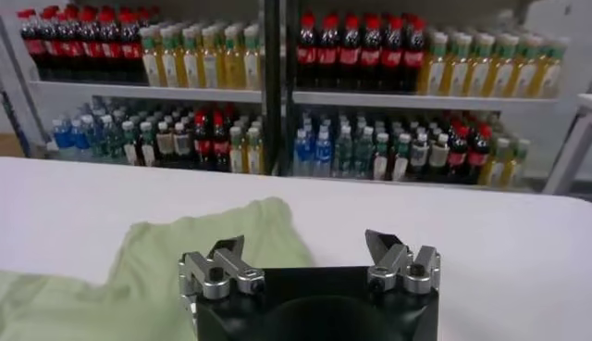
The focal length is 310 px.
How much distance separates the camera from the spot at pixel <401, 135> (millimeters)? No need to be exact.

1127 mm.

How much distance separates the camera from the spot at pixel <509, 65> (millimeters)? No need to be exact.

987 mm.

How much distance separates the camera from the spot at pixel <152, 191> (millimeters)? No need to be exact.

378 mm.

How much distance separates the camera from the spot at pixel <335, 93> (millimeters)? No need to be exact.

1044 mm.

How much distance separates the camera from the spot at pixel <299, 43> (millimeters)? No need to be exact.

1010 mm.

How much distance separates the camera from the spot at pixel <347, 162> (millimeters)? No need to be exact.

1162 mm.

